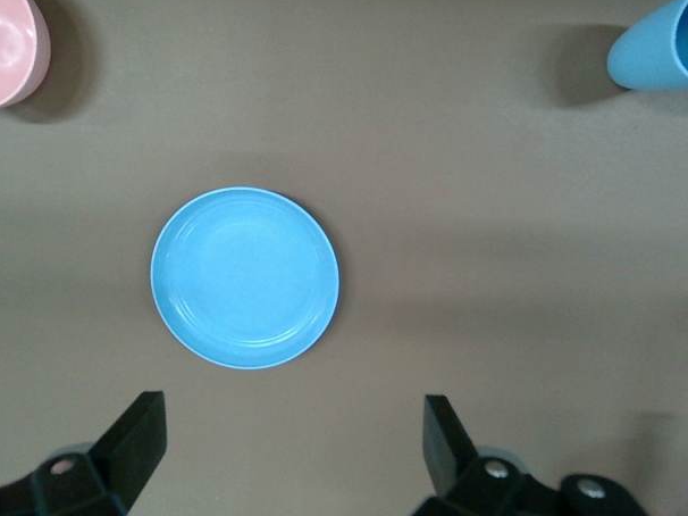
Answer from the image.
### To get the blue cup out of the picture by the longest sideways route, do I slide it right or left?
left

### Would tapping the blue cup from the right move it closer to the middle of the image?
yes

